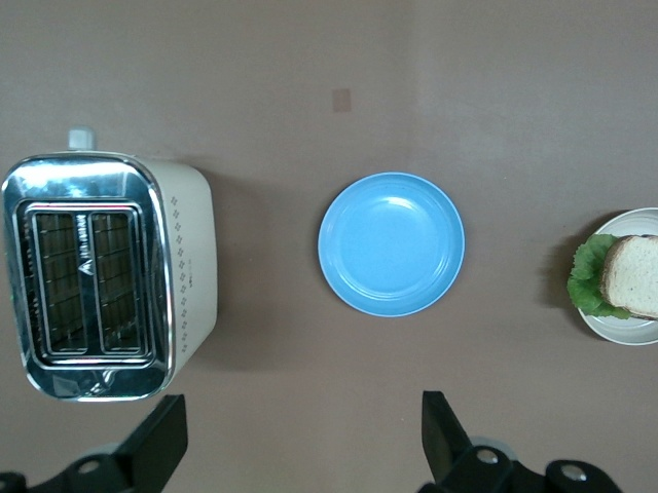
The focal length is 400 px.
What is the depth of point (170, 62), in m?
0.52
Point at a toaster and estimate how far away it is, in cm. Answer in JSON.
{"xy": [110, 230], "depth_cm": 39.5}
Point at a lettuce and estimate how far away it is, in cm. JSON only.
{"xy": [583, 281], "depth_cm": 53.4}
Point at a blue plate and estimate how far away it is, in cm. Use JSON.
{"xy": [392, 241], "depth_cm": 55.5}
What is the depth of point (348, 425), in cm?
60.6
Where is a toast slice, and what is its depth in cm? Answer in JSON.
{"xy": [629, 279], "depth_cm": 51.8}
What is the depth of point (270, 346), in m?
0.58
